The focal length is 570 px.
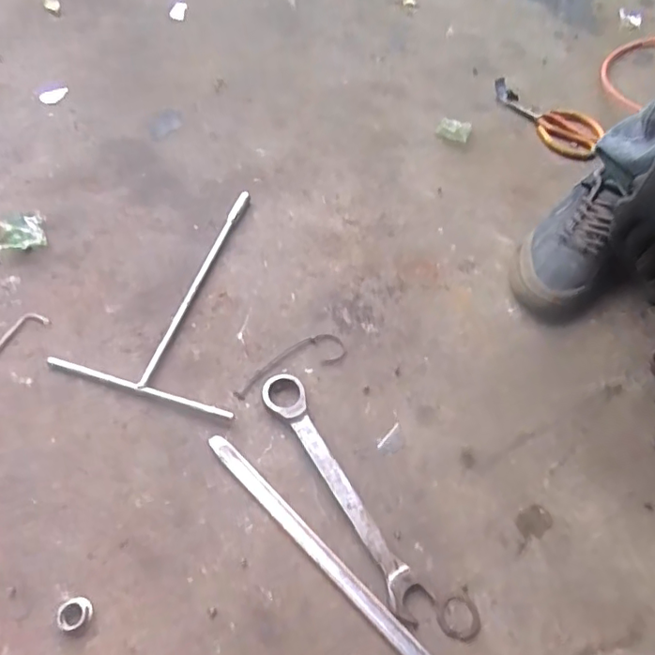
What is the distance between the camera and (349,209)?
2.486 ft

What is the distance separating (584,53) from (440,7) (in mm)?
265

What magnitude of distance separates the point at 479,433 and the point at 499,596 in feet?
0.497

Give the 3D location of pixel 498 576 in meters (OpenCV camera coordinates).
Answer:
(0.156, 0.227, 0.521)

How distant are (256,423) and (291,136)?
0.423 metres

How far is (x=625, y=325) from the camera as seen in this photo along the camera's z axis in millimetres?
685

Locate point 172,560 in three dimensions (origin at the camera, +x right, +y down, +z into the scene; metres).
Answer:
(-0.138, 0.207, 0.507)

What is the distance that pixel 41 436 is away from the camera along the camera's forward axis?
53.9cm

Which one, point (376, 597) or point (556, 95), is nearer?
point (376, 597)

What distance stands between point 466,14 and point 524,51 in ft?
0.415

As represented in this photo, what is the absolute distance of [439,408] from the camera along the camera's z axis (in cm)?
60.0

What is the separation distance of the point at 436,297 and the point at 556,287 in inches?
5.40

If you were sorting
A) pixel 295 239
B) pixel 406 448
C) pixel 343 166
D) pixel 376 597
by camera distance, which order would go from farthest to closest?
pixel 343 166 → pixel 295 239 → pixel 406 448 → pixel 376 597

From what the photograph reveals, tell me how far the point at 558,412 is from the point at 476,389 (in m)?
0.089

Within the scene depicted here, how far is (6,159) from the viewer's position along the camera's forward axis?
0.757m

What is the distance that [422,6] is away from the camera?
102.1cm

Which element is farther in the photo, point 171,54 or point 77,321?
point 171,54

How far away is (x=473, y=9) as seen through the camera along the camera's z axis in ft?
3.331

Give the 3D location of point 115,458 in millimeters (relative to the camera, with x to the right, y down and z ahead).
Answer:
(-196, 121, 527)

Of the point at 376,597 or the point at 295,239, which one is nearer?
the point at 376,597

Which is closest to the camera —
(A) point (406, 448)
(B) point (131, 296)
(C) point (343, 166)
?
(A) point (406, 448)

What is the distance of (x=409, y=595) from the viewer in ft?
1.634

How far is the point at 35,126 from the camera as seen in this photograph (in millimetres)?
798
